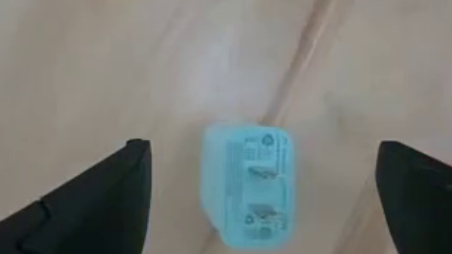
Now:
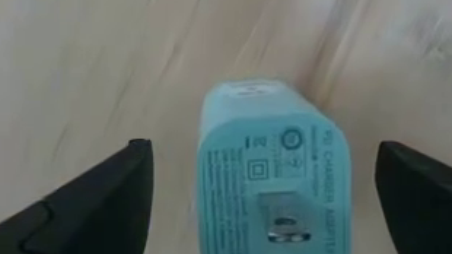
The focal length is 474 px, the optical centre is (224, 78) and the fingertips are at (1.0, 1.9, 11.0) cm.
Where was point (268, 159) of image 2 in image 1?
[255, 149]
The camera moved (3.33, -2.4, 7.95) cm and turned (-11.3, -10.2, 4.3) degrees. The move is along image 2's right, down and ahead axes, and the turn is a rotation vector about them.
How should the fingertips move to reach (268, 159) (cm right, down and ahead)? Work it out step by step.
Same point in image 1: (255, 149)
Lens distortion: small
Without the rotation = (255, 149) rotated by (11.3, 10.2, -4.3) degrees = (343, 50)
Shift in y = 50 - 159 = -109 px
Pixels from centre = 50 - 78 = -28 px
Depth = (focal length · move down - pixels from centre · move ahead) / shift = (474 · (-2.4) - (-28) · 7.95) / (-109) = (-1137.6 - (-222.6)) / (-109) = -915 / (-109) = 8.4 cm
Right of the camera = (x - centre x) · depth / focal length = (268 - 224) · 8.4 / 474 = 0.8 cm
Down from the camera = (y - centre y) · depth / focal length = (159 - 78) · 8.4 / 474 = 1.4 cm
Offset = (right, down, depth) - fingertips = (0.8, 1.4, 8.4) - (1.0, 1.9, 11.0) = (-0.2, -0.5, -2.6) cm
Between the fingers? maybe
